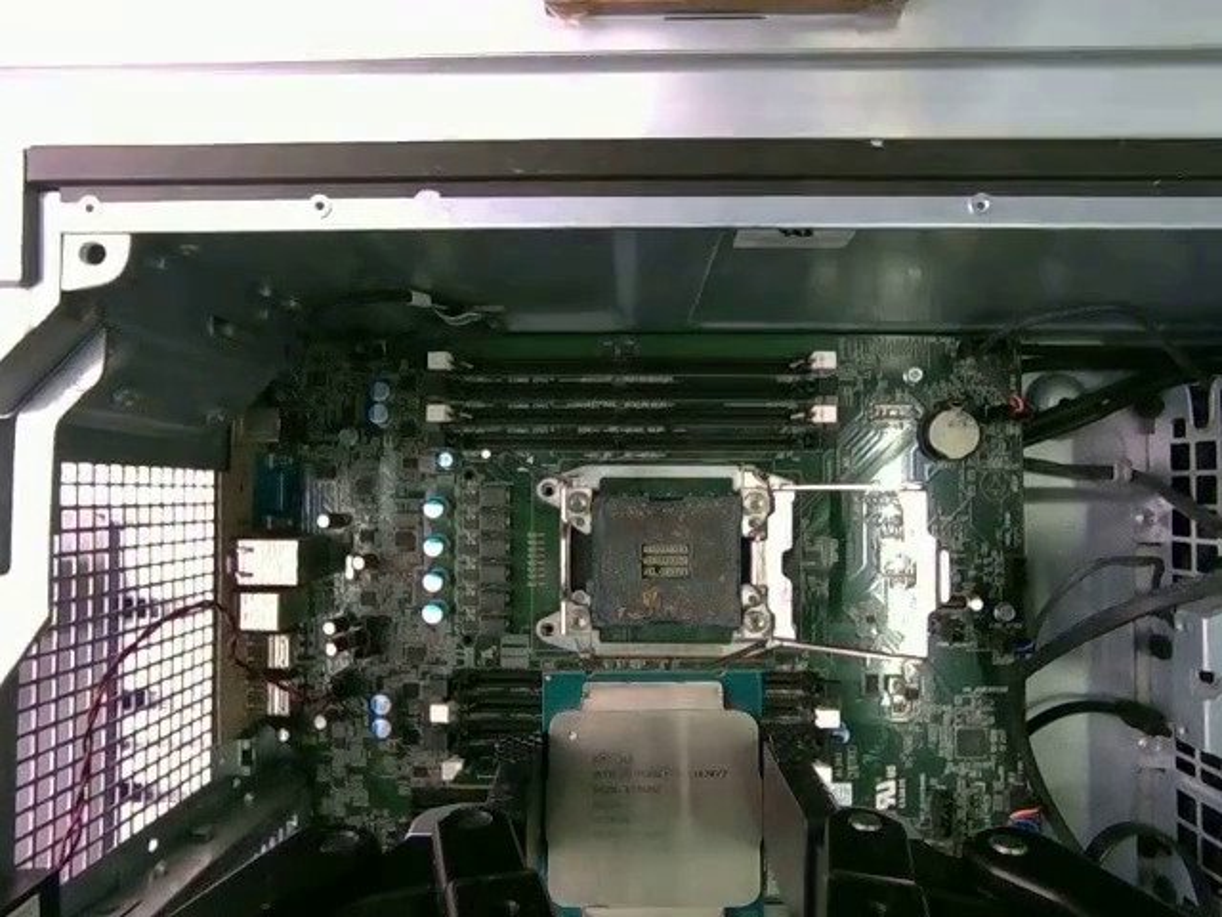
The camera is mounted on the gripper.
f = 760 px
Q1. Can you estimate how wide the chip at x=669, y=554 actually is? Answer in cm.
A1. Approx. 6cm.

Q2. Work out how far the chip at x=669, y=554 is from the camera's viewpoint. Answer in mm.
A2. Approx. 300mm.

